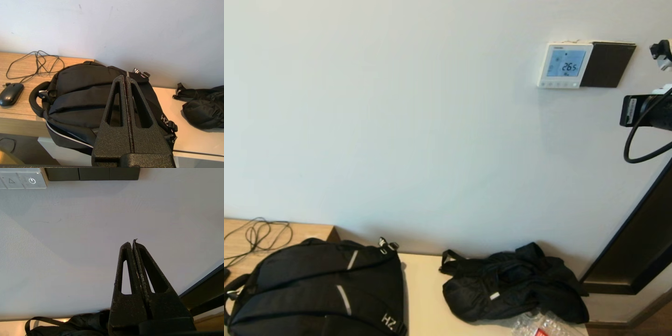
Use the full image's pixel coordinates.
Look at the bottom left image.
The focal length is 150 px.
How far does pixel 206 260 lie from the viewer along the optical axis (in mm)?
308

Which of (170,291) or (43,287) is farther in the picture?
(43,287)

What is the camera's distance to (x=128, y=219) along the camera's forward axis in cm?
20.0

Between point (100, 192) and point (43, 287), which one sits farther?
point (43, 287)

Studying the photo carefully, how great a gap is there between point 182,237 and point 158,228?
0.047m

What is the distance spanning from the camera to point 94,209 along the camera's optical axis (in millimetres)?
184

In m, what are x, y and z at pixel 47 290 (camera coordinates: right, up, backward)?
(-0.168, -0.100, -0.388)

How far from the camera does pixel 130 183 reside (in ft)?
0.514

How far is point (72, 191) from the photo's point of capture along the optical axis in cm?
16.1

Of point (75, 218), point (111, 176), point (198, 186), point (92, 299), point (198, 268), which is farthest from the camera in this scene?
point (92, 299)

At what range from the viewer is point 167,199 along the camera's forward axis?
176 millimetres

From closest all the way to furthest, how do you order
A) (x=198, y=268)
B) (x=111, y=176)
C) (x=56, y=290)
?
(x=111, y=176), (x=198, y=268), (x=56, y=290)

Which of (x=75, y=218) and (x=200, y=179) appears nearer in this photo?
(x=200, y=179)

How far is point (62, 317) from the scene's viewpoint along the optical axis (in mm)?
671

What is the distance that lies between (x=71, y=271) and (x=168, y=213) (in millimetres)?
212

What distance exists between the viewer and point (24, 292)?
39.3 centimetres

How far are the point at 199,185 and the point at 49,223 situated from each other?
0.607ft

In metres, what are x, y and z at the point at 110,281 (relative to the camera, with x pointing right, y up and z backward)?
(-0.005, -0.072, -0.365)

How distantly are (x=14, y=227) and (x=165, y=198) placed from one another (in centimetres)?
19.9

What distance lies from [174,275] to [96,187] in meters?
0.290

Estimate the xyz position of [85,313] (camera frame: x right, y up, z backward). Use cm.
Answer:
(-10.8, -25.4, -62.1)

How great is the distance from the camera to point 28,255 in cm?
25.6

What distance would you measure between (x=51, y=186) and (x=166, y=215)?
14.3 centimetres
